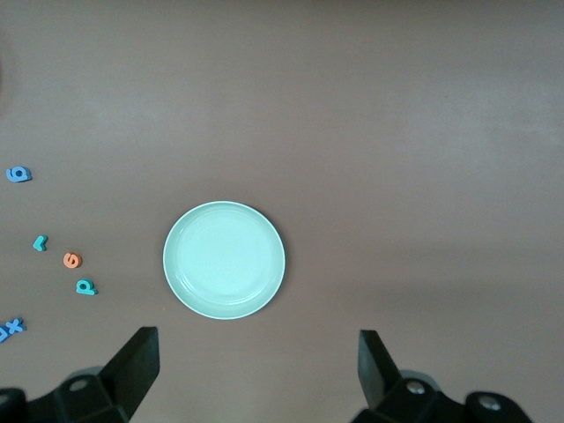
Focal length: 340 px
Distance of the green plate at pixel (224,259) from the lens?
574 mm
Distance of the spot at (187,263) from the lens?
574 mm
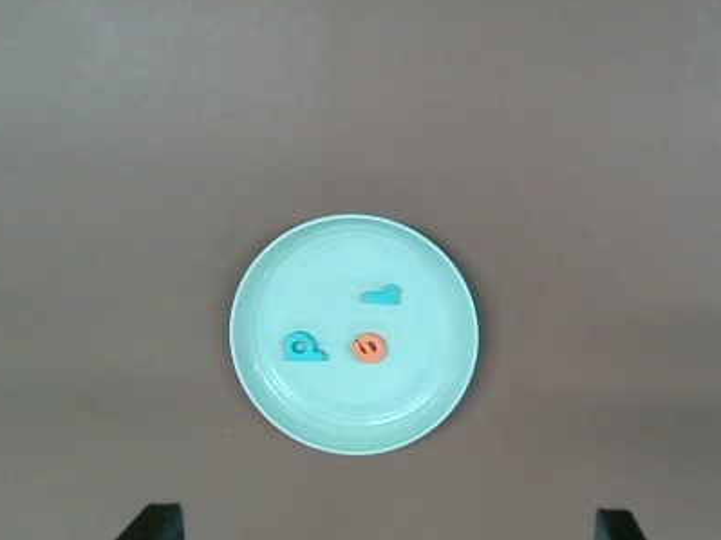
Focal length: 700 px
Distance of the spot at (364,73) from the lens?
550 mm
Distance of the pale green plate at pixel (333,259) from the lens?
571 mm
